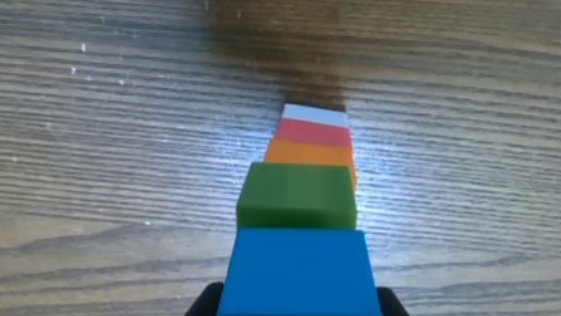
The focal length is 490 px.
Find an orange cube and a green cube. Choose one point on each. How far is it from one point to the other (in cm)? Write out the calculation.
Orange cube: at (286, 151), depth: about 15.0 cm
Green cube: at (296, 196), depth: about 11.1 cm
Offset in the image plane: about 1.2 cm
Depth offset = 15.0 - 11.1 = 3.9 cm
Distance = sqrt(offset in the image plane^2 + depth offset^2) = sqrt(1.2^2 + 3.9^2) = 4.1 cm
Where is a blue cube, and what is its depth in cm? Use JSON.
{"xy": [299, 309], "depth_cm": 7.7}
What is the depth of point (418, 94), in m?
0.198
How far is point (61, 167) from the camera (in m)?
0.216
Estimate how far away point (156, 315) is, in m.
0.241
